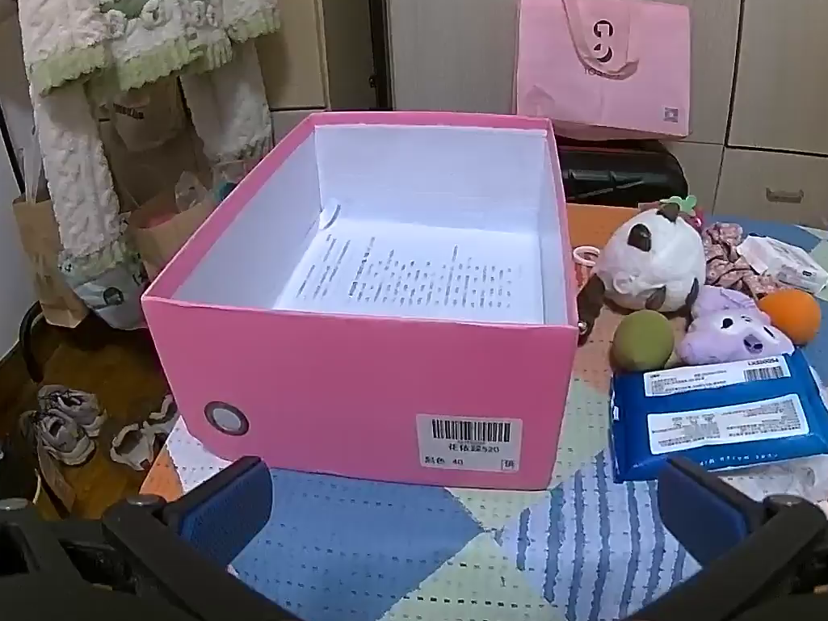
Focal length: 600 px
In screen terms, is the blue wipes pack up or down from the white panda plush located at (654, 260)?
=> down
On the image's horizontal axis, does the open pink box located at (363, 389) fall left or right of the blue wipes pack?
=> left
Horizontally in the image, is the purple plush located at (735, 329) on the left or the right of the open pink box located at (363, 389)?
=> right
Which way must the orange ball located at (789, 312) move to reach the open pink box located at (363, 389), left or right?
=> left
Direction check: does moving the green ball located at (642, 337) to the open pink box located at (363, 389) mean going left or right in the image?
=> left
depth check: moving the open pink box located at (363, 389) to the white panda plush located at (654, 260), does it go closer to the camera or farther from it?
=> farther
Is the green ball located at (642, 337) less than 6 cm in width?
=> yes
